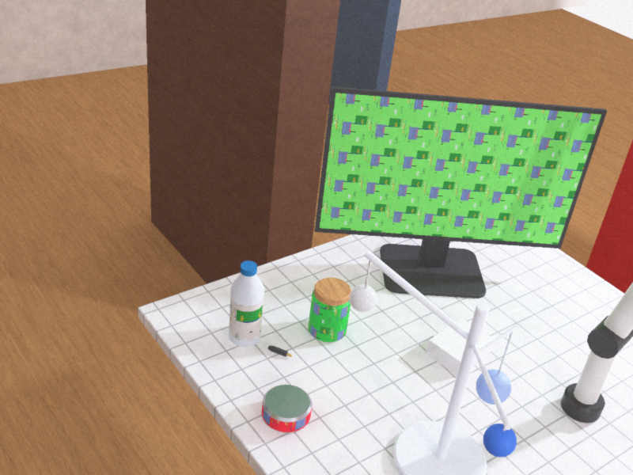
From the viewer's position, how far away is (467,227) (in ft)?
5.521

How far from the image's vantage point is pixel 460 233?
5.550 feet

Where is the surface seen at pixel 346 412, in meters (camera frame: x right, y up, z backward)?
(0.052, -0.306, -1.394)

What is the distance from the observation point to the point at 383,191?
162.6 centimetres

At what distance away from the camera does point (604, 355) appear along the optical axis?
1340mm

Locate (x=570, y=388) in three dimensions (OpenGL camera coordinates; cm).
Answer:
(46.2, -27.4, -144.9)

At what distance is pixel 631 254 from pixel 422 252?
52.40 inches

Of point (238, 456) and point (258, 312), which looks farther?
point (238, 456)

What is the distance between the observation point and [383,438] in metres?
1.356

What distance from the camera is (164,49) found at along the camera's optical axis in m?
2.777

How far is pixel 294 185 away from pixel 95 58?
2.418 meters

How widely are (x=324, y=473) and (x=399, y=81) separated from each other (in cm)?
374.6

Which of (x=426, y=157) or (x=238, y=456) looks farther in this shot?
(x=238, y=456)

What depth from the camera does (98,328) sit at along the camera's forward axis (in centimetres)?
278.3

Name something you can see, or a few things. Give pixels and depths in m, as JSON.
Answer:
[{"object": "ball", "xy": [362, 298], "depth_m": 1.209}]

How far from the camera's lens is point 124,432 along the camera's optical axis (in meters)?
2.422

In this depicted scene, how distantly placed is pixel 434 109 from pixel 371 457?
2.151 ft

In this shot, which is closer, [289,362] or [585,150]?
[289,362]
